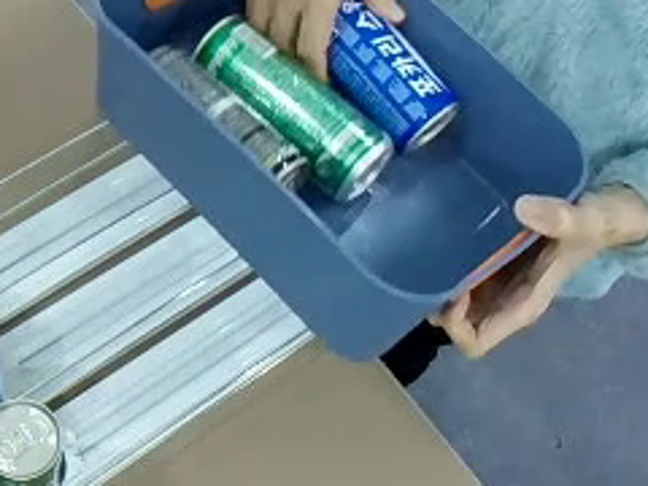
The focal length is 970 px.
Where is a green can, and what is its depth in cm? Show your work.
Pixel: (344, 149)
Edges: (217, 26), (373, 183)
Span in pixels = √((373 - 217)² + (183 - 26)²) = 221 px
Real span ≈ 14.1 cm
Depth = focal length · real span / span in pixels = 970 · 14.1 / 221 = 61.9 cm
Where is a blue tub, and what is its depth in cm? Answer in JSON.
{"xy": [506, 130], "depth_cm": 61.0}
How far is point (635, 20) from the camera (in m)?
0.565
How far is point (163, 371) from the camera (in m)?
0.765
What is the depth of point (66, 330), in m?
0.766
